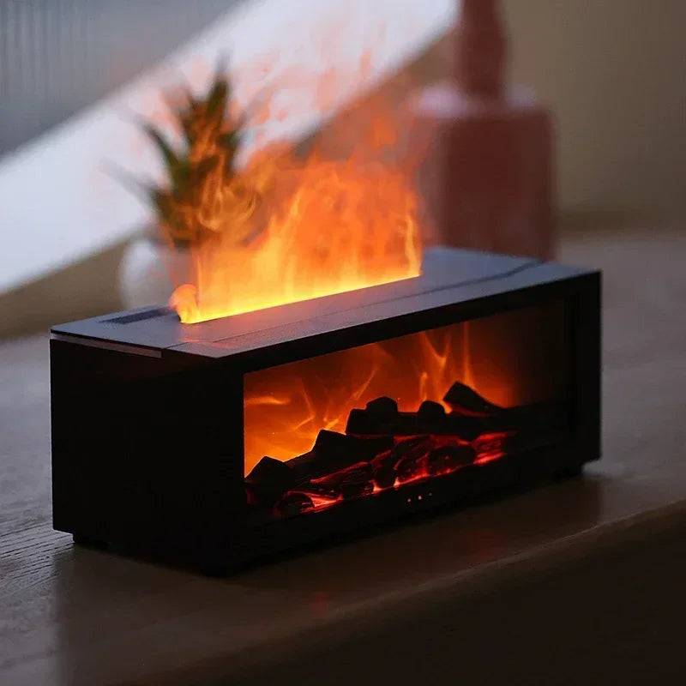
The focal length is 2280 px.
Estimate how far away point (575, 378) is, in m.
0.904
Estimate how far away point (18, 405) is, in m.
1.065
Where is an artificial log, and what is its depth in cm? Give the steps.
Location: (418, 423)
Edge pixels: (347, 423), (491, 426)
Span in the image = sqrt((491 - 347)^2 + (426 - 423)^2) = 144 px
True span ≈ 5.4 cm
Distance = focal length * true span / span in the image = 2280 * 5.4 / 144 = 85.5 cm
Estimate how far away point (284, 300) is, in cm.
86.2
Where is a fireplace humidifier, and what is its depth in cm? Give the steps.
Location: (324, 411)
Edge pixels: (54, 462), (598, 355)
Span in the image = sqrt((598 - 54)^2 + (462 - 355)^2) = 554 px
True span ≈ 20.1 cm
Distance = focal length * true span / span in the image = 2280 * 20.1 / 554 = 82.7 cm
